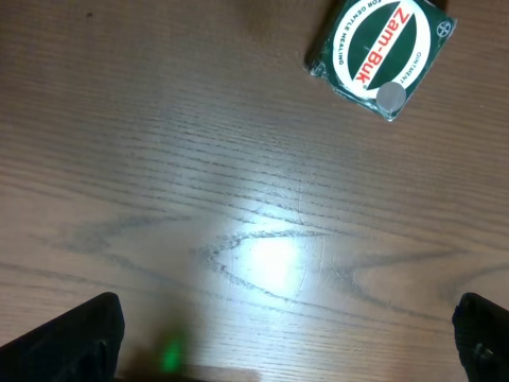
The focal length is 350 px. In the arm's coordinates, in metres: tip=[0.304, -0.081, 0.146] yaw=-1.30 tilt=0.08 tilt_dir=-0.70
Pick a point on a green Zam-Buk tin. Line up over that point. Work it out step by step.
Green Zam-Buk tin: pixel (379, 49)
Going straight down, the gripper lands at: (271, 148)
Offset right in the image ~ 0.059 m
Offset up in the image ~ 0.066 m
Image right, in the arm's axes = (cos(yaw), sin(yaw)) = (cos(-1.30), sin(-1.30)) = (0.267, -0.964)
Image up, in the arm's axes = (-sin(yaw), cos(yaw)) = (0.964, 0.267)
Move = offset right * image right + offset up * image up = 0.059 * (0.267, -0.964) + 0.066 * (0.964, 0.267) = (0.079, -0.039) m
New position = tip + move = (0.304, -0.081) + (0.079, -0.039) = (0.383, -0.120) m
Length of the move = sqrt(0.079**2 + (-0.039)**2) = 0.088 m
Lined up already (within 0.02 m)? 0.088 >= 0.02, so no
